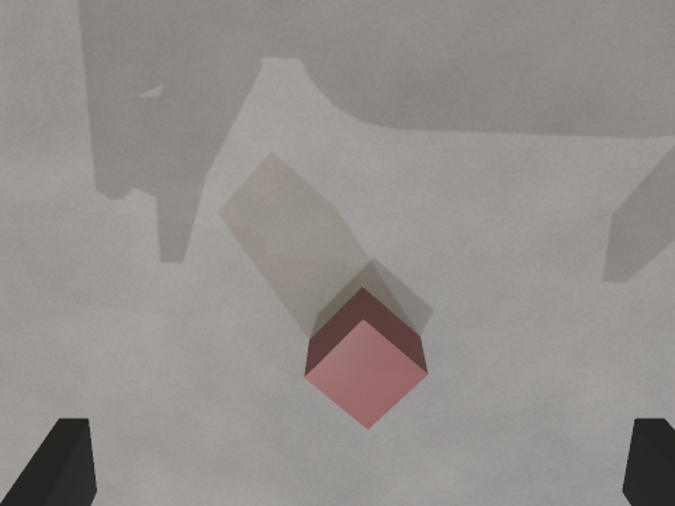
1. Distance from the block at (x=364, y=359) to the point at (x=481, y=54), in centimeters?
That's roughly 7.7 centimeters.
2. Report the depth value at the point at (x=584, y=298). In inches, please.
The camera is 7.4 inches from the point at (x=584, y=298).
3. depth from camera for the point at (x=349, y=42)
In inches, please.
6.7 inches.
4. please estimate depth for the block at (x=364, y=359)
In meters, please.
Maybe 0.172 meters.
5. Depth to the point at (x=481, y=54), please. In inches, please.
Roughly 6.7 inches from the viewpoint.
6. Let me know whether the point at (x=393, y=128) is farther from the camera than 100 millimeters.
Yes.
